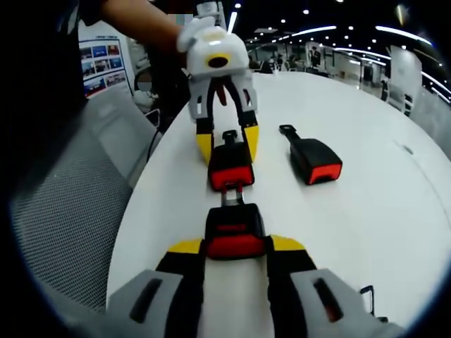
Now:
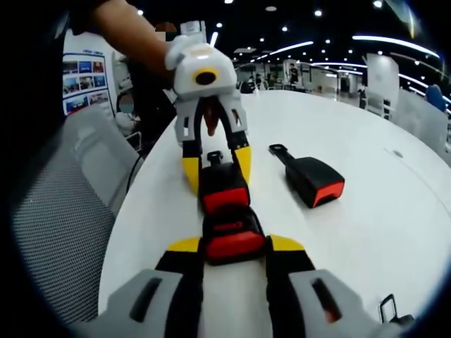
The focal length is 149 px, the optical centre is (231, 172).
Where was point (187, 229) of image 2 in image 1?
[196, 194]
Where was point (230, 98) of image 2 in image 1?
[241, 79]
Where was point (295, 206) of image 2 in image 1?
[295, 183]
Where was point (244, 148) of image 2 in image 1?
[253, 127]
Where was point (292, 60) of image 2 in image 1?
[315, 43]
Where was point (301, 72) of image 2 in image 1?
[324, 56]
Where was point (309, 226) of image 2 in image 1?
[303, 201]
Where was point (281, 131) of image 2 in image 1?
[294, 112]
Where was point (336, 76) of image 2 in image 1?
[359, 63]
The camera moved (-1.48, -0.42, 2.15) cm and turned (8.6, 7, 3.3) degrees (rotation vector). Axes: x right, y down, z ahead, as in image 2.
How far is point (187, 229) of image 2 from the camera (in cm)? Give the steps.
Same point in image 1: (196, 194)
Lens distortion: too large to triangulate
Depth by eye ≈ 14.4 cm
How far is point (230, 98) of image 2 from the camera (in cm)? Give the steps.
Same point in image 1: (241, 79)
Lens distortion: too large to triangulate
Depth by eye ≈ 18.1 cm
